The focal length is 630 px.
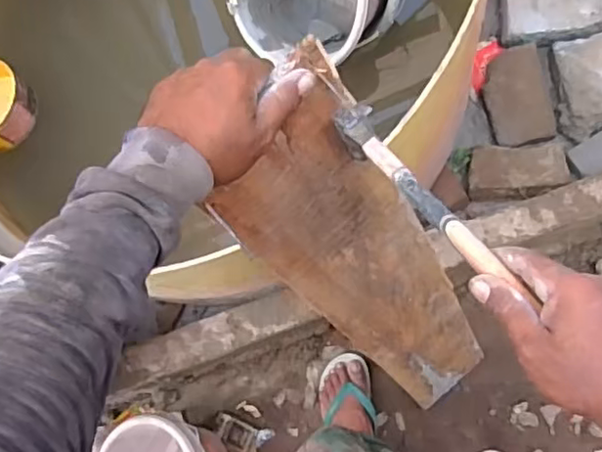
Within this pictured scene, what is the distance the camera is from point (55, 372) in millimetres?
360

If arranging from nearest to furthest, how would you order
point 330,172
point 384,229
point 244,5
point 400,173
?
point 400,173 → point 330,172 → point 384,229 → point 244,5

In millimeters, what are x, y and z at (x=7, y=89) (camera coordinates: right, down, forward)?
(-611, -284, 1313)

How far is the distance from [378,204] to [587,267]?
86.6 centimetres

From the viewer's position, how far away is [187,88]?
0.467 metres

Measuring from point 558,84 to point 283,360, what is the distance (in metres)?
0.838

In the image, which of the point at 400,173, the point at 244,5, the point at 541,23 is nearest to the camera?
the point at 400,173

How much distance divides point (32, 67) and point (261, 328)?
1.013 m

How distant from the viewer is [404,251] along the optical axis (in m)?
0.821

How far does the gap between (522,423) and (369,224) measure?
83.7cm

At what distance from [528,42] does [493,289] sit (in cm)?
99.9

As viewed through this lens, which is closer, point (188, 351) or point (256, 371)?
point (188, 351)

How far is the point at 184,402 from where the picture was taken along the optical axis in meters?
1.451

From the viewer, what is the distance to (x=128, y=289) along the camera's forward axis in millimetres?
405

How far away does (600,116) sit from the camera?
125.3cm

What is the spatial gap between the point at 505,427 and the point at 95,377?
1.135 m

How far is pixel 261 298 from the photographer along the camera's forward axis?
1.173 m

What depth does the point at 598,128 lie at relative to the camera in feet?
4.108

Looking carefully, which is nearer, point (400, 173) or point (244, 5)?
point (400, 173)

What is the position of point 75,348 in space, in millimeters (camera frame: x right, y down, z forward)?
(-133, 73, 374)

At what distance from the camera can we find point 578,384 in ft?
1.342

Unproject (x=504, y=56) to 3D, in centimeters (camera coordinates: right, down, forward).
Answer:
(41.8, -34.8, 127.9)

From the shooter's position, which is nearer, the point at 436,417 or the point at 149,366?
the point at 149,366
